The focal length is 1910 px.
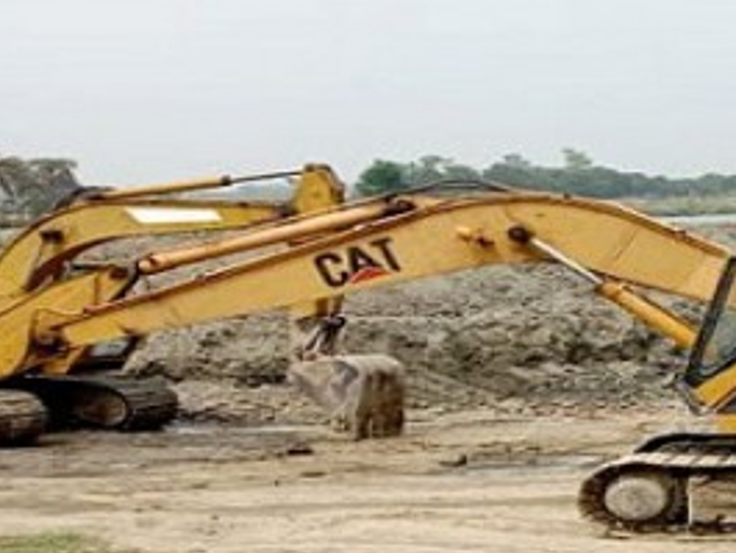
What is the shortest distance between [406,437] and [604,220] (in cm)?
455

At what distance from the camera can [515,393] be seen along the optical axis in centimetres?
2260

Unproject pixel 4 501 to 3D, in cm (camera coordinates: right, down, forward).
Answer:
(-292, 181, 1541)

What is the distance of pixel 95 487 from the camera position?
1607 cm

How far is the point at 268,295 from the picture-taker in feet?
50.4

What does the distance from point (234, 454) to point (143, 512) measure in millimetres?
3518

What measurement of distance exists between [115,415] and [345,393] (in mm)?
2614

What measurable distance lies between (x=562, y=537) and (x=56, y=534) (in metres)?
3.43

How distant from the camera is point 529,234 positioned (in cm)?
1498

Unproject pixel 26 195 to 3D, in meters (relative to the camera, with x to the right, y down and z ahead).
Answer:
(-9.57, -2.24, 54.14)

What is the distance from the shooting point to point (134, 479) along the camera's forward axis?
54.3 ft

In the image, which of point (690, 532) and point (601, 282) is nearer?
point (690, 532)

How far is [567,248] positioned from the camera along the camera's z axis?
15.0 meters

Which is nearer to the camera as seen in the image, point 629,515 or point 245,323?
point 629,515

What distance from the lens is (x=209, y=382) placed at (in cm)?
2315

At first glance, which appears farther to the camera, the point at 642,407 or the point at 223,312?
the point at 642,407

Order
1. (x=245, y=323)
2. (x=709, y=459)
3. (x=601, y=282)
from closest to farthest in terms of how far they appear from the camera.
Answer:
(x=709, y=459) → (x=601, y=282) → (x=245, y=323)

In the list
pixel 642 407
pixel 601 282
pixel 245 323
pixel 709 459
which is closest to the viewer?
pixel 709 459

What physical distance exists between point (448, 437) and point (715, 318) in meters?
5.95

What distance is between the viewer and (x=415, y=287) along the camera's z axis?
96.7ft

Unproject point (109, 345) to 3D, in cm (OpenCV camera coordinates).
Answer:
(-274, 74, 2039)

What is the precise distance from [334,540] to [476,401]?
947cm

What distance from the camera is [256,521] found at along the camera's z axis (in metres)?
13.9
